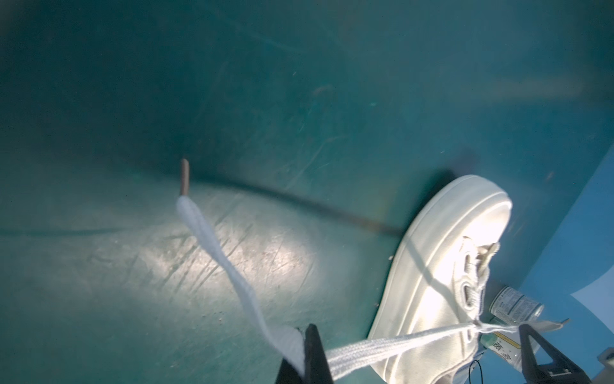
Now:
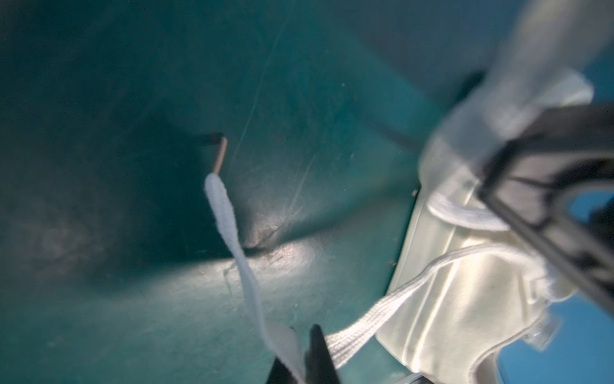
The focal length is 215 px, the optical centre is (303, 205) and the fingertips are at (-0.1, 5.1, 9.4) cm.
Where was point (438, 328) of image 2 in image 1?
[407, 357]
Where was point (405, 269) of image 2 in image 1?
[385, 310]
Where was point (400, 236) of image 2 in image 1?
[381, 286]
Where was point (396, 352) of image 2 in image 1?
[379, 372]
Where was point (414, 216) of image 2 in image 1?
[390, 273]
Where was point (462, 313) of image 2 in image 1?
[422, 347]
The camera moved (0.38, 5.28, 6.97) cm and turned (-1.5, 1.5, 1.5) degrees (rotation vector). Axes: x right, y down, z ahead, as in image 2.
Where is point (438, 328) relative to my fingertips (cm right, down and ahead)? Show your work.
Same point in image 1: (407, 357)
Lens distortion: small
Without the rotation = (407, 357) rotated by (1.5, -1.5, -1.5) degrees = (402, 344)
Parallax in x = 402 - 438 = -36 px
Pixels from centre = 402 - 303 = 99 px
Depth = (focal length · move right - pixels from centre · move ahead) / parallax = (215 · 0.38 - 99 · 6.97) / (-36) = (81.7 - 690.03) / (-36) = -608.33 / (-36) = 16.9 cm
Right of the camera ≈ 10.7 cm
Down from the camera ≈ 9.0 cm
Offset = (right, down, depth) - fingertips = (10.7, 9.0, 16.9) - (-0.1, 5.1, 9.4) = (10.8, 3.9, 7.5) cm
If I closed now, would that point be between the fingertips? no
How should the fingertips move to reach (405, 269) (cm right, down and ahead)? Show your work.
Same point in image 1: (385, 310)
Lens distortion: small, but non-square pixels can throw off triangulation
Depth by eye ≈ 18.1 cm
Right of the camera ≈ 8.6 cm
Down from the camera ≈ 5.0 cm
Offset = (right, down, depth) - fingertips = (8.6, 5.0, 18.1) - (-0.1, 5.1, 9.4) = (8.7, -0.1, 8.7) cm
If I closed now, would that point be between the fingertips? no
